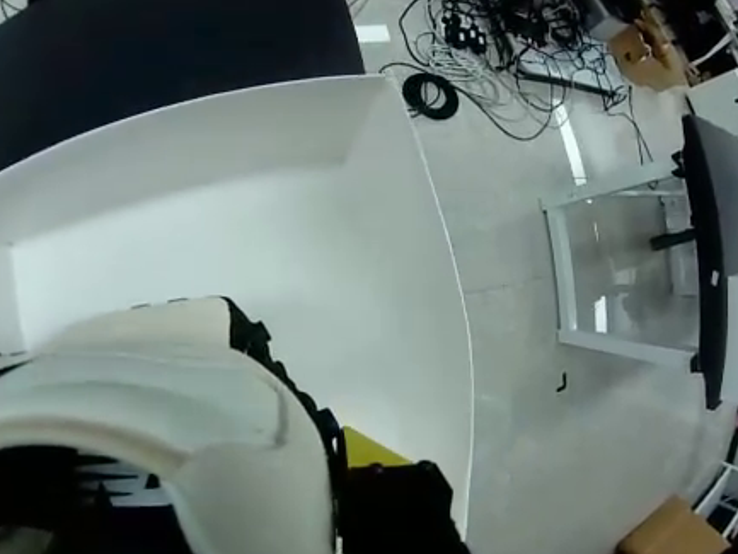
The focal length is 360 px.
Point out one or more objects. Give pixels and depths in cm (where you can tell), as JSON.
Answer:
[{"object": "heel collar", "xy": [253, 413]}, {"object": "white shoebox", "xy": [270, 207], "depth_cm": 29.9}]

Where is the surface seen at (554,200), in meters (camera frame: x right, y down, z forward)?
(0.705, -0.292, 1.202)

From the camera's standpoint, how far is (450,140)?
119.5 cm

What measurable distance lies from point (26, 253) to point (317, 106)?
0.325 metres

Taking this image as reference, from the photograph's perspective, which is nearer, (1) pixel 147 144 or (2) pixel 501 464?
(1) pixel 147 144

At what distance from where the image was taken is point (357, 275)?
31.2 centimetres

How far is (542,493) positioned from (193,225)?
67.81 inches

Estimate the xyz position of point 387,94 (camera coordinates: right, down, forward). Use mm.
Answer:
(13, -100, 180)

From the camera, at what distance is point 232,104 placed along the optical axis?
6.81 inches

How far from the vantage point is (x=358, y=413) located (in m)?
0.308

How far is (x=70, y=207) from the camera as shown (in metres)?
0.222

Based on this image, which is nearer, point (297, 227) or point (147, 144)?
point (147, 144)

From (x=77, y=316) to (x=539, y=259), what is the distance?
137.3 cm

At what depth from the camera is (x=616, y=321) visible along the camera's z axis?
1.296m

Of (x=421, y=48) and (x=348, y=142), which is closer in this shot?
(x=348, y=142)

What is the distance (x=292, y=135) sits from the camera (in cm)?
23.7

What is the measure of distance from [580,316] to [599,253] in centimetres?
28.3

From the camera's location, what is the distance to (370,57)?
1.141 meters
